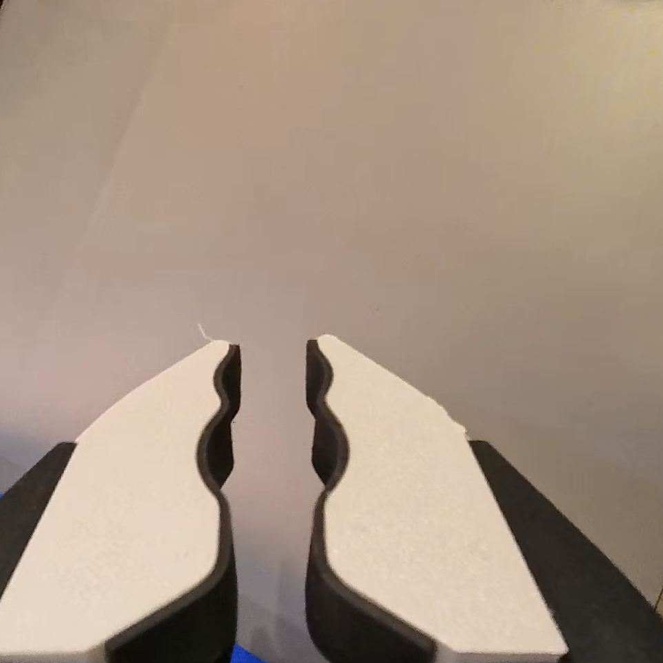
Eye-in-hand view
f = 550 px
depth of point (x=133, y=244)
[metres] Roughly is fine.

approx. 0.27 m

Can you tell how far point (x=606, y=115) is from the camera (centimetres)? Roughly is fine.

approx. 23 cm

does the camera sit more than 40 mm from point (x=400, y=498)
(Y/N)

Y

